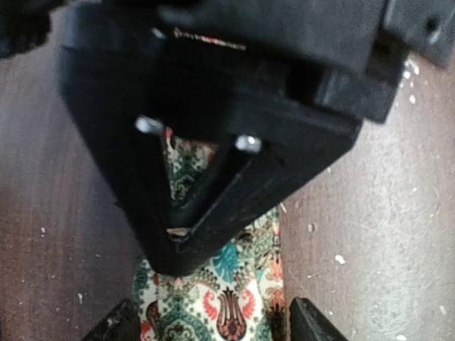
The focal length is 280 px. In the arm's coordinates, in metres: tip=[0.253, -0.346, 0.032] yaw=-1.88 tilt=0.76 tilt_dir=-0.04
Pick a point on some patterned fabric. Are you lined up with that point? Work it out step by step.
Patterned fabric: pixel (221, 314)
Spot straight below the gripper: (213, 313)
Gap right in the picture ≈ 0.005 m
Gap up in the picture ≈ 0.002 m
Picture right, in the arm's axes = (cos(yaw), sin(yaw)) = (cos(-1.88), sin(-1.88)) = (-0.304, -0.953)
Picture up, in the arm's axes = (-sin(yaw), cos(yaw)) = (0.953, -0.304)
Move = gap right · picture right + gap up · picture up = 0.005 · (-0.304, -0.953) + 0.002 · (0.953, -0.304) = (0.000, -0.005) m
New position = tip + move = (0.253, -0.346) + (0.000, -0.005) = (0.253, -0.351) m
Length of the move = √(0.000² + (-0.005)²) = 0.005 m
Lined up (within 0.02 m)? 0.005 < 0.02, so yes
